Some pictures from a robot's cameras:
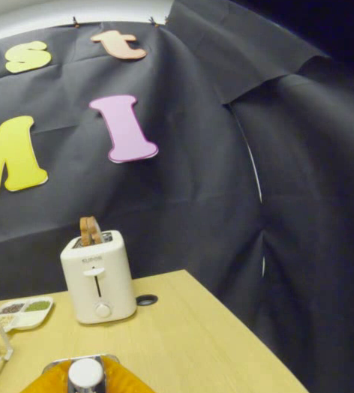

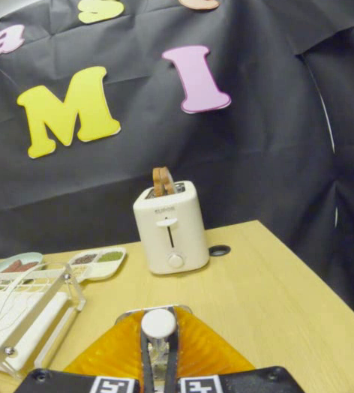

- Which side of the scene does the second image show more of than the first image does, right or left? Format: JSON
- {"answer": "left"}
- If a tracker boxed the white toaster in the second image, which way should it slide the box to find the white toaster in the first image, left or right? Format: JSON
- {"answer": "left"}
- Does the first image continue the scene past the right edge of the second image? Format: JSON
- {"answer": "yes"}
